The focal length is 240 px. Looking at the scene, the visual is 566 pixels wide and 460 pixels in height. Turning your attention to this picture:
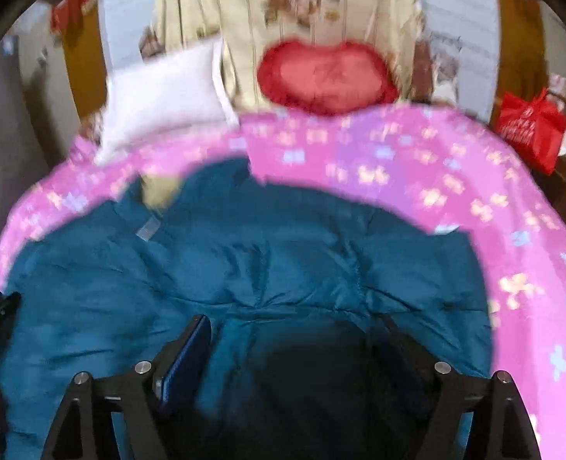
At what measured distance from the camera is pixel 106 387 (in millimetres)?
52

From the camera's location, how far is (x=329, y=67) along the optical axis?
63.3 centimetres

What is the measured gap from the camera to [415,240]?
166mm

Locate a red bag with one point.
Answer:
[529,126]

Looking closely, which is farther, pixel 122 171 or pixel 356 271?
pixel 122 171

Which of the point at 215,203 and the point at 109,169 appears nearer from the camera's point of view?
the point at 215,203

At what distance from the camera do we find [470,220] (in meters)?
0.232

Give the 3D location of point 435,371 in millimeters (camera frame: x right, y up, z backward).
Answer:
(52, -46, -58)

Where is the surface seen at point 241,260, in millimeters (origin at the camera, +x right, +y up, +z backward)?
(-29, -21, -166)

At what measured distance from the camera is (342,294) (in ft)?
0.481

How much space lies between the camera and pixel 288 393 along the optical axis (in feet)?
0.333

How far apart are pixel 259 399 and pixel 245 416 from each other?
13mm

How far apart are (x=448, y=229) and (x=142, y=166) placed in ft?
1.762

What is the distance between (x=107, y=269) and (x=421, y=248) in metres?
0.270

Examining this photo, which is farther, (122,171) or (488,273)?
(122,171)

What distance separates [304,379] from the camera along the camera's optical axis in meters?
0.108

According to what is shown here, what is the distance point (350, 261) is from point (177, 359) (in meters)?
0.126

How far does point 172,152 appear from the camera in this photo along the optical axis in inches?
17.96
